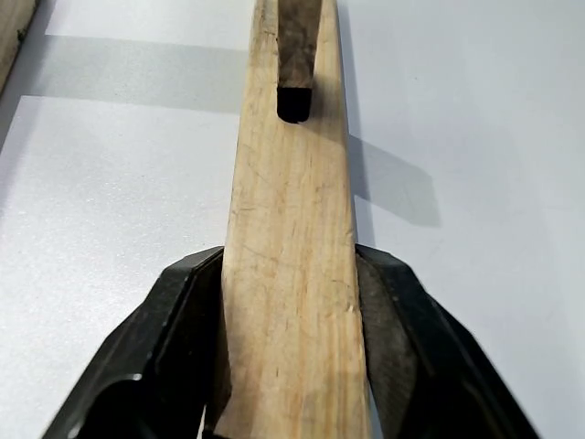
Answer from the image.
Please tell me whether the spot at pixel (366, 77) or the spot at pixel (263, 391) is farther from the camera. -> spot at pixel (366, 77)
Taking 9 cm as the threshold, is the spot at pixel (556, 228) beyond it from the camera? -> yes
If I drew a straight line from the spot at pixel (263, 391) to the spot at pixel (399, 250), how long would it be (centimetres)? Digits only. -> 7.3
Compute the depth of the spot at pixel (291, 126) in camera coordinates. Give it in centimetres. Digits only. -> 10.3
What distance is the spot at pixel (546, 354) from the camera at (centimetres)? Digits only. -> 10.1
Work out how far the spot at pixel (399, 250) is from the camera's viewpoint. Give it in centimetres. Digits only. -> 11.1
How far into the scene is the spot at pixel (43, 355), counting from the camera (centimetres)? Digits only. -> 9.1
